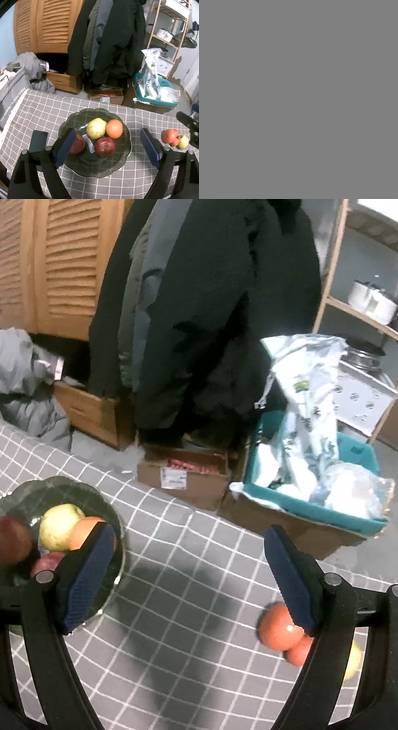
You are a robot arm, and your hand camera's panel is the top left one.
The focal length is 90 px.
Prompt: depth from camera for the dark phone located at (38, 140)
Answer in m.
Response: 0.261

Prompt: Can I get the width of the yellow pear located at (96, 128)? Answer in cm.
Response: 6.2

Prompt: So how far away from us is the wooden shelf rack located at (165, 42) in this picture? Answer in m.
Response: 0.533

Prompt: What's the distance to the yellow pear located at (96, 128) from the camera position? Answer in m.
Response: 0.290

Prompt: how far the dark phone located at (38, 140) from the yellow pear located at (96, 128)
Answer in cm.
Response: 23.2

